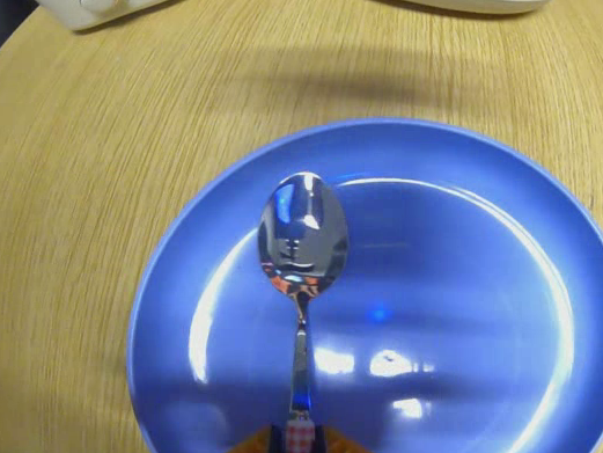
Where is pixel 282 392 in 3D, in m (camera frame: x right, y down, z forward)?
(-0.008, 0.080, 0.147)

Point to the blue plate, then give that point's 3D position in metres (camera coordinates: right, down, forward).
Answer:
[510, 311], at (0.091, 0.039, 0.143)

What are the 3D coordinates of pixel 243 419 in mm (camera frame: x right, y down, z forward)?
(-26, 97, 145)

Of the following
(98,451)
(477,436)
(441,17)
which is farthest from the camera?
(441,17)

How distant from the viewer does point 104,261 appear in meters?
0.18

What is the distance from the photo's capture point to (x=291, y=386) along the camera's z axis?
0.483 feet

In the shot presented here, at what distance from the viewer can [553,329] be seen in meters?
0.14

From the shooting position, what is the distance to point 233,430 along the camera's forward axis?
0.14m

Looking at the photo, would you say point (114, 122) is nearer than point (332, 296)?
No

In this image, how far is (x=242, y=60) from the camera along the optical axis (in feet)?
0.68

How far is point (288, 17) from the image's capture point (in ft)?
0.71

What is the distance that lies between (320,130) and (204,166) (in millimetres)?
68

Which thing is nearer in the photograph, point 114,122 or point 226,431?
point 226,431

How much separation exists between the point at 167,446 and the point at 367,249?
5.27 inches

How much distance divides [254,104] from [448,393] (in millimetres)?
189

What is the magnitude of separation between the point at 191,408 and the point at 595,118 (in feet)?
0.95

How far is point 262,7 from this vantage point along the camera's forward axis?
0.22 meters

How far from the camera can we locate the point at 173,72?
21.4 cm
